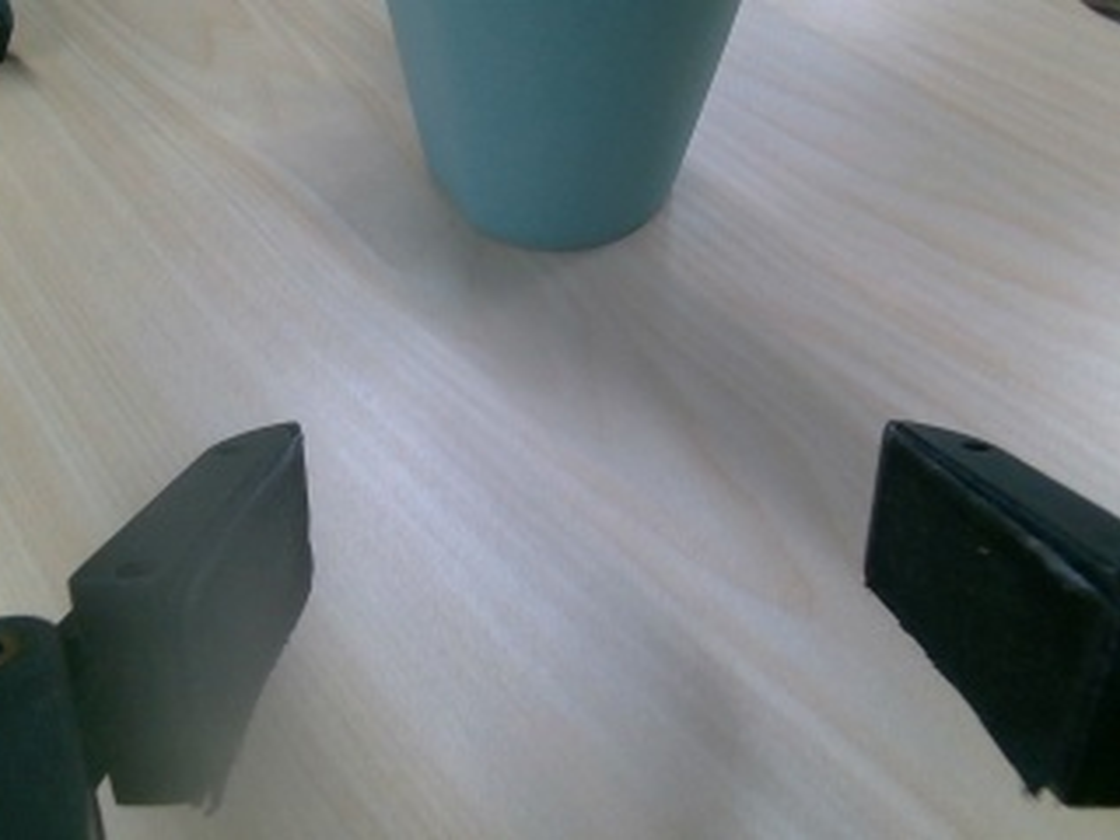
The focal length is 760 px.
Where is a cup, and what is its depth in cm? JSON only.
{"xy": [561, 85], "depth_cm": 15.7}
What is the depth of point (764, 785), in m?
0.136
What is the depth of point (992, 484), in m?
0.077
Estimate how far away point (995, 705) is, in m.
0.075
